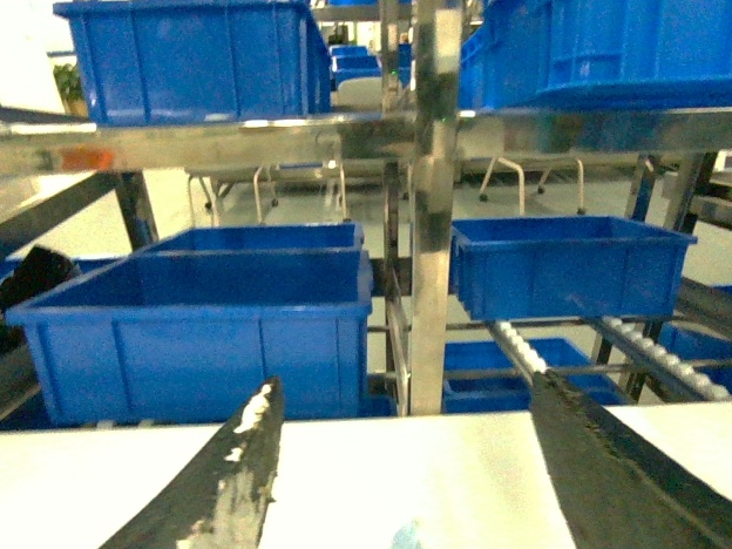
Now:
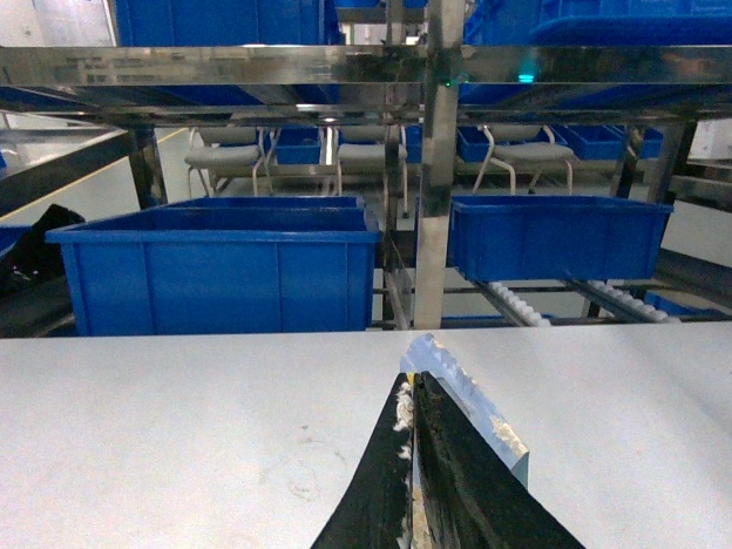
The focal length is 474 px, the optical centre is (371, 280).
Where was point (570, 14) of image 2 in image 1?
[584, 78]
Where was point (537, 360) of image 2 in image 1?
hidden
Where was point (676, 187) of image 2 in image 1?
[698, 207]
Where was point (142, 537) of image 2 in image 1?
out of view
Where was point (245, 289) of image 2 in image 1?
[227, 366]
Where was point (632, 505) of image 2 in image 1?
out of view
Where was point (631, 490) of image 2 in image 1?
out of view
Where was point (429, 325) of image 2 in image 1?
[429, 407]
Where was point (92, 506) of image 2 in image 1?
out of view
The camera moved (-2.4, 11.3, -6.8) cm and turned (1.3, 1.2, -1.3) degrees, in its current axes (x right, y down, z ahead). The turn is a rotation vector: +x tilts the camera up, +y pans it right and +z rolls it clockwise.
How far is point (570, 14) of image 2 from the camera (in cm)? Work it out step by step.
In image 1: (584, 78)
Lens distortion: small
With the camera's turn undone = (584, 78) rotated by (-1.3, -1.2, 1.3) degrees = (575, 97)
Shift in y = 97 - 14 = 83 px
Pixels from centre = 97 - 280 = -183 px
Depth = (focal length * move down - pixels from centre * move ahead) / shift = (474 * 11.3 - (-183) * (-6.8)) / 83 = (5356.2 - 1244.4) / 83 = 4111.8 / 83 = 49.5 cm
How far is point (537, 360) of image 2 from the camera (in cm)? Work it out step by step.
In image 1: hidden, so can't triangulate
Depth by eye: about 59.9 cm
